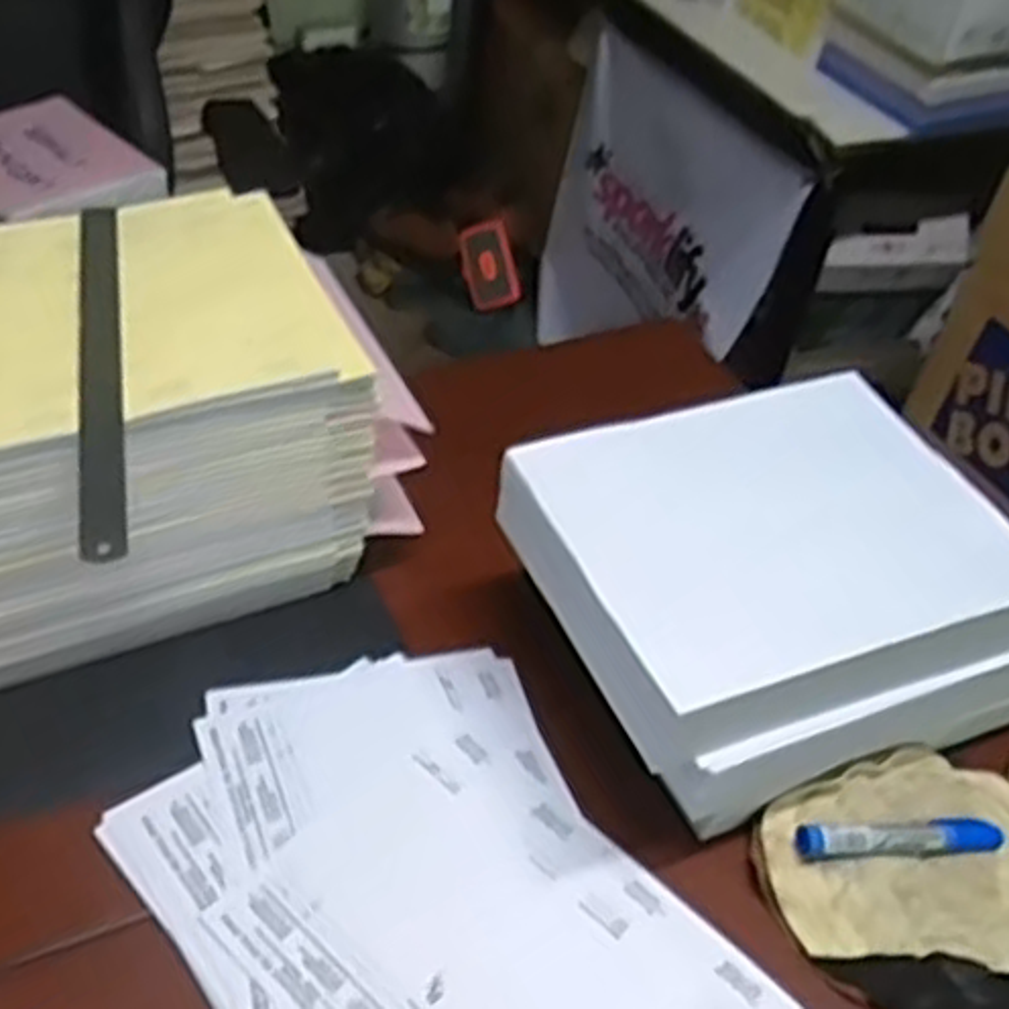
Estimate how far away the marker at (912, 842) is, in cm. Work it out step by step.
Edge pixels: (794, 844), (1005, 834)
Real size across the line of sight ≈ 13.1 cm
Size in the image = √((1005 - 794)² + (844 - 834)²) = 211 px
Focal length ≈ 1160 px
Depth = focal length · real size / size in the image = 1160 · 13.1 / 211 = 72.0 cm
